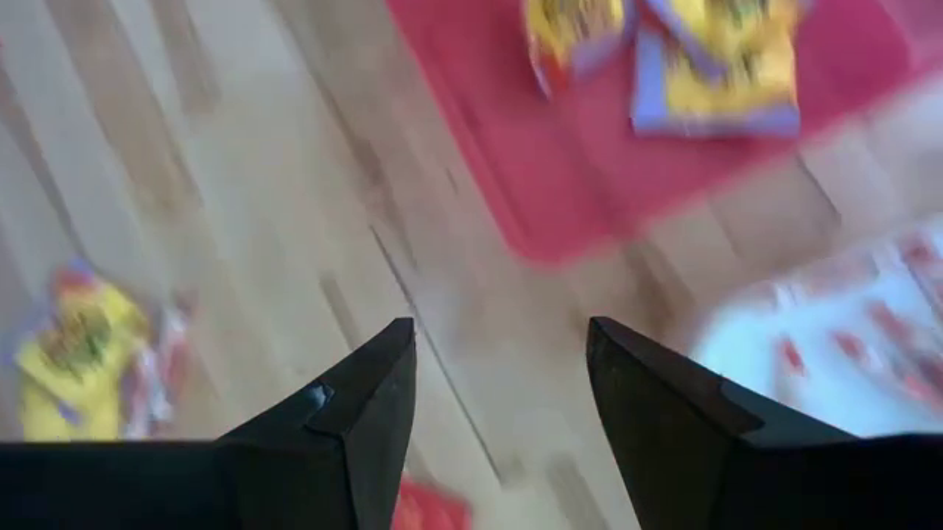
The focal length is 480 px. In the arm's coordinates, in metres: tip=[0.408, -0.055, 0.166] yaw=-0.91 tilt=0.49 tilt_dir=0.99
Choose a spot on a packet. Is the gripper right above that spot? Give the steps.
Packet: at (578, 28)
Going straight down, the gripper lands at: (539, 324)
Error right in the image ≈ 0.024 m
Error up in the image ≈ 0.153 m
Image right, in the arm's axes = (cos(yaw), sin(yaw)) = (cos(-0.91), sin(-0.91)) = (0.614, -0.790)
Image up, in the arm's axes = (-sin(yaw), cos(yaw)) = (0.790, 0.614)
Move = error right * image right + error up * image up = 0.024 * (0.614, -0.790) + 0.153 * (0.790, 0.614) = (0.136, 0.075) m
New position = tip + move = (0.408, -0.055) + (0.136, 0.075) = (0.544, 0.020) m
Length of the move = sqrt(0.136^2 + 0.075^2) = 0.155 m
Lined up (within 0.02 m)? 0.155 >= 0.02, so no
